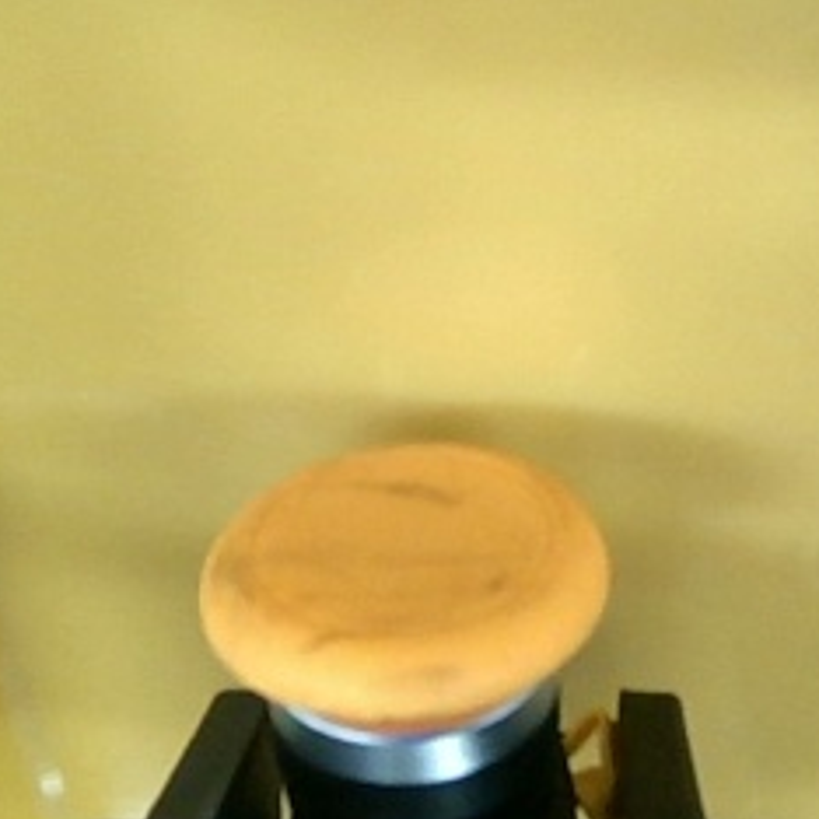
### How wide is the round yellow-orange cap near (x=400, y=589), for grasping purposes? (in centimeters)
Approximately 4 centimetres.

